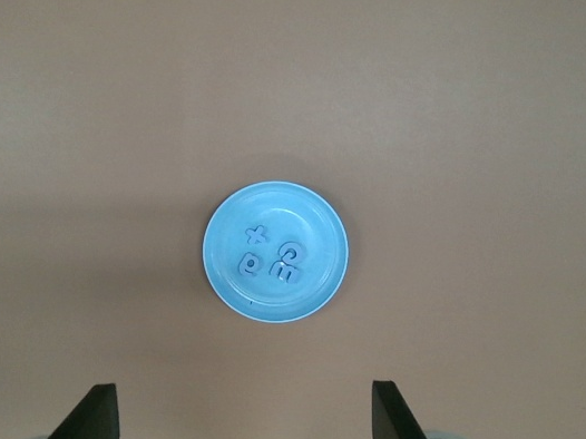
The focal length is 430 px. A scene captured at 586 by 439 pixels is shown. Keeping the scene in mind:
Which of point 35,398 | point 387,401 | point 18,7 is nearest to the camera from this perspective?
point 387,401

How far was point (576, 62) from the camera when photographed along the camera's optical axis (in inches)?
22.81

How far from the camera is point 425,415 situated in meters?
0.646

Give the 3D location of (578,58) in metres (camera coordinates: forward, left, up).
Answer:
(0.579, -0.370, 0.209)

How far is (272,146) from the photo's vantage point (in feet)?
1.930

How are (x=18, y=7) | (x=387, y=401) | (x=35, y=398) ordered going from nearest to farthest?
1. (x=387, y=401)
2. (x=18, y=7)
3. (x=35, y=398)

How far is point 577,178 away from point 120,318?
67.1cm

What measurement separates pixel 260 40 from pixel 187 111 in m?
0.133

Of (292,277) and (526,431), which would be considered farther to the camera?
(526,431)

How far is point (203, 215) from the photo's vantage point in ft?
1.967

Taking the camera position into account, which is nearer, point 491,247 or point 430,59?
point 430,59

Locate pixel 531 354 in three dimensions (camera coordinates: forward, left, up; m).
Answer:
(0.637, -0.349, -0.198)

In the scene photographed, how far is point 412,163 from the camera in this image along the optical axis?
0.595 metres

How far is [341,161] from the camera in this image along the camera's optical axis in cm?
59.3

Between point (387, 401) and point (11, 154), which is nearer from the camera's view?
point (387, 401)

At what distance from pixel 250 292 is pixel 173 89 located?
29.7cm

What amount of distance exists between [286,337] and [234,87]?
358 millimetres

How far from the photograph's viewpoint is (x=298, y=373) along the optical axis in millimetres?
634

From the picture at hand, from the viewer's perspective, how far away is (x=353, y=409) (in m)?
0.644

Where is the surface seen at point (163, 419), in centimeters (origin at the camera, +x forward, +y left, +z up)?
(64.0, 19.9, -30.7)

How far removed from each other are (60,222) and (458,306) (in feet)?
1.906

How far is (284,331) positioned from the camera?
2.051 feet

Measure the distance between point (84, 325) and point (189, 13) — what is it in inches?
18.25
